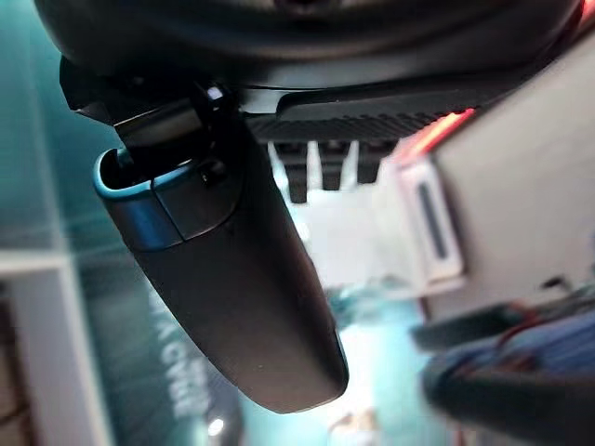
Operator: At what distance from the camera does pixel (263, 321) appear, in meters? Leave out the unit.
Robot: 0.070
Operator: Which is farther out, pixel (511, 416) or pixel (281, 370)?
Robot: pixel (511, 416)
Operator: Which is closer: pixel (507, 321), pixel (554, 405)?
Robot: pixel (554, 405)
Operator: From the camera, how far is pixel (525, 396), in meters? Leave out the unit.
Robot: 0.126
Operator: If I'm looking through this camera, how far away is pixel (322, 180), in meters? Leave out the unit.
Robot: 0.140
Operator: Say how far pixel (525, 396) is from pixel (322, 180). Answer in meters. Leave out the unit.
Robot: 0.134
